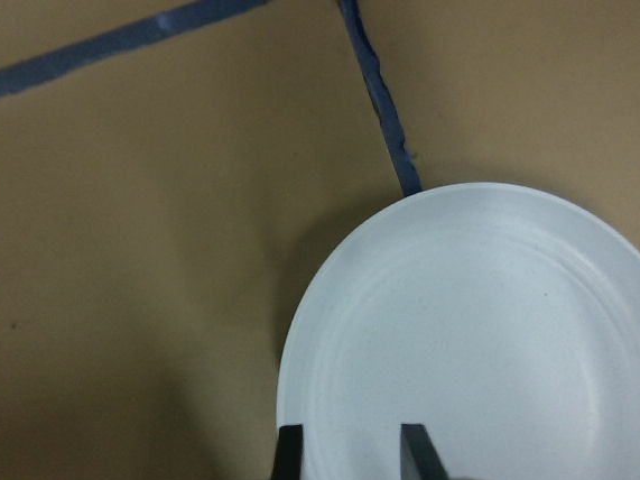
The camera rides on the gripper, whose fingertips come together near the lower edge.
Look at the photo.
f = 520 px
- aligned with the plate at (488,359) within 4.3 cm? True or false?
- False
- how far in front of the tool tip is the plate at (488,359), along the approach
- About 11.2 cm
